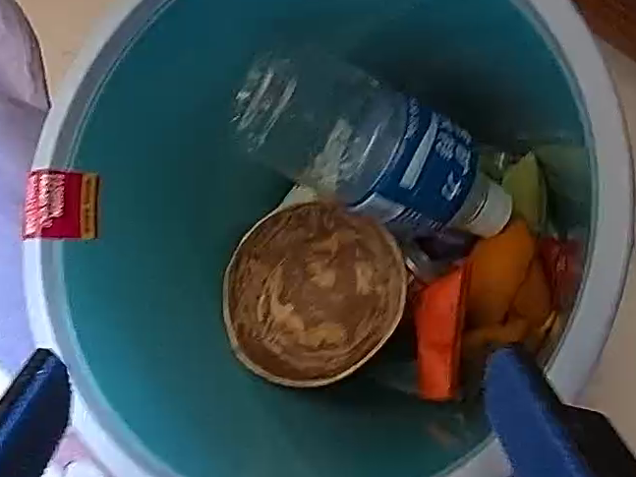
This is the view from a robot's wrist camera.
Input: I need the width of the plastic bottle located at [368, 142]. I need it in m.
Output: 0.060 m
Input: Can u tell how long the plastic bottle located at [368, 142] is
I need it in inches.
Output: 6.1 in
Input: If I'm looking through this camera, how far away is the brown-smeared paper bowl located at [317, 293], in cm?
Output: 34.5 cm
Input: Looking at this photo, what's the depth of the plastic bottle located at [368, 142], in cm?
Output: 27.3 cm
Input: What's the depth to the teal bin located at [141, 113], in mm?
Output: 283 mm
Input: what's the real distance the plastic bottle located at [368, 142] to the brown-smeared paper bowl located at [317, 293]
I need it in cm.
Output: 10.9 cm
